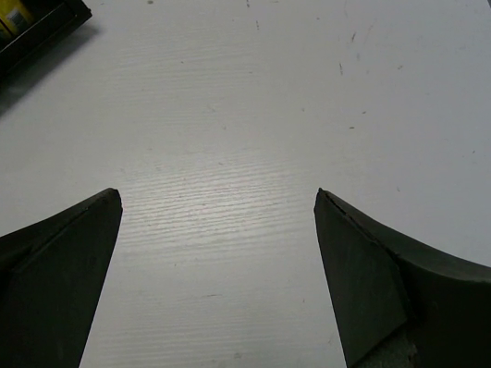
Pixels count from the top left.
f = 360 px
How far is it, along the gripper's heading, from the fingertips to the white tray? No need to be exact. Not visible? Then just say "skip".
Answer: skip
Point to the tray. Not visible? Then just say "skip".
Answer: <42, 24>
